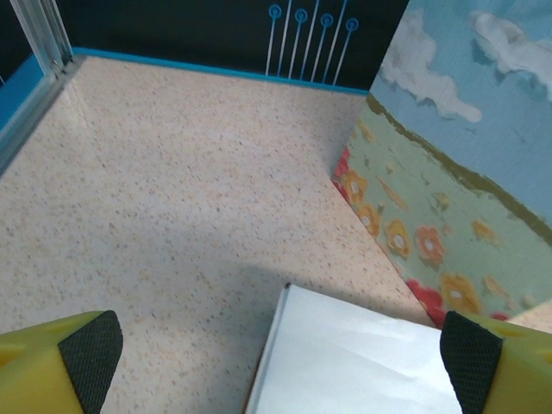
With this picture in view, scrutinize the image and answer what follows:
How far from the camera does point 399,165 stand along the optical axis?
0.968 ft

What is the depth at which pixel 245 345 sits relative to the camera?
0.899 feet

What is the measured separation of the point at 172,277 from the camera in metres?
0.299

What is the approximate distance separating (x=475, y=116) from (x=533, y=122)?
0.035 meters

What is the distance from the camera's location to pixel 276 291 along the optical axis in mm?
306

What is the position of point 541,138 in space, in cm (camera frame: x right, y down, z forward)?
(15.1, -3.9, 19.0)

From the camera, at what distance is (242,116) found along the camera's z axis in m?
0.449

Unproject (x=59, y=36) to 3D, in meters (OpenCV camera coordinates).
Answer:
(-0.316, -0.248, 0.484)

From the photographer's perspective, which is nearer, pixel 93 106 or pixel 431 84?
pixel 431 84

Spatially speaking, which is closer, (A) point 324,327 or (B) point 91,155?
(A) point 324,327

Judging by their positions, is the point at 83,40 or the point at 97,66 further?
the point at 83,40

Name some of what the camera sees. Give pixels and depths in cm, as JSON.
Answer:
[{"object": "flowered paper bag", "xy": [457, 198], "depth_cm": 25.2}]

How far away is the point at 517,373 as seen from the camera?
0.065 meters

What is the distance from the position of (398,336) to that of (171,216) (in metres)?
0.233

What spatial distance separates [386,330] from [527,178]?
0.132 metres

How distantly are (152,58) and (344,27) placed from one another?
0.295 m

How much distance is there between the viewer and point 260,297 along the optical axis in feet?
0.987

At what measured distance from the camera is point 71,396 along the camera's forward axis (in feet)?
0.241
